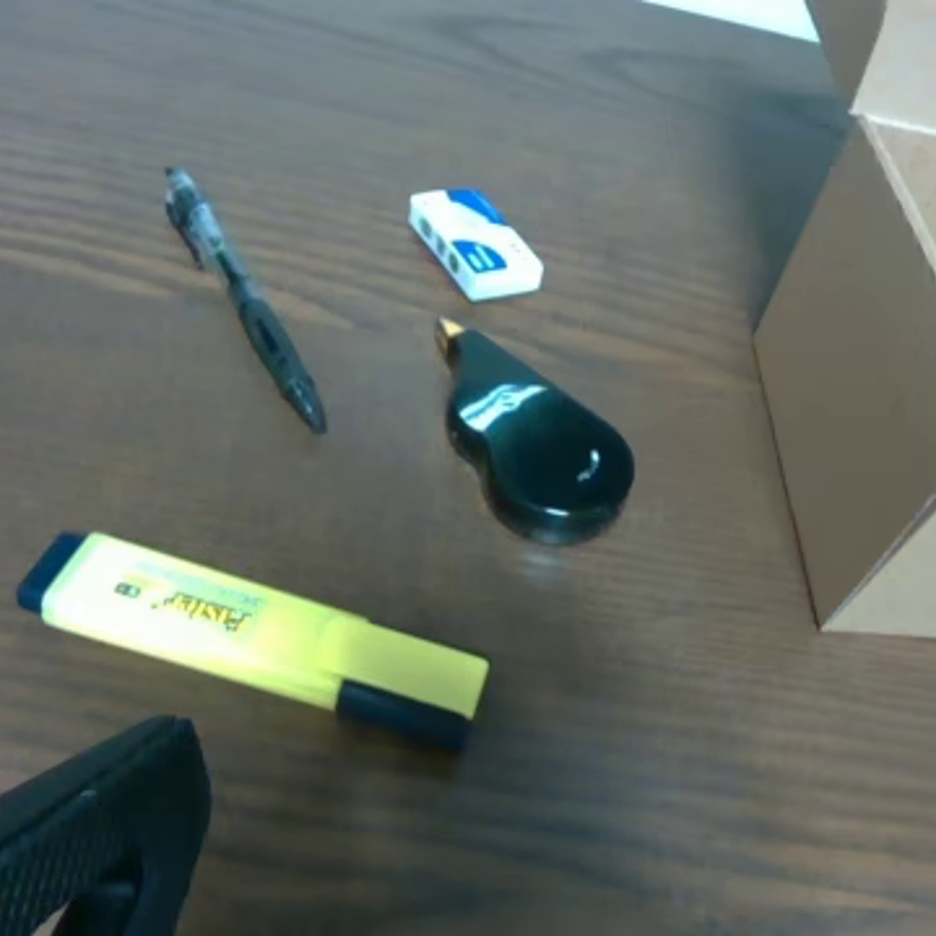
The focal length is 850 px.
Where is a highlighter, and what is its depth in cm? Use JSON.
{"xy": [107, 588], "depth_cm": 20.6}
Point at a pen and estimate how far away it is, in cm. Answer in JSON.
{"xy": [191, 211], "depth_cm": 30.7}
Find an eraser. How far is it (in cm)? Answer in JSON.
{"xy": [479, 248], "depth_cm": 31.7}
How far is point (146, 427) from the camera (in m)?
0.255
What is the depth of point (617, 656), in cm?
24.2
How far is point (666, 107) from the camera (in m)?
0.456
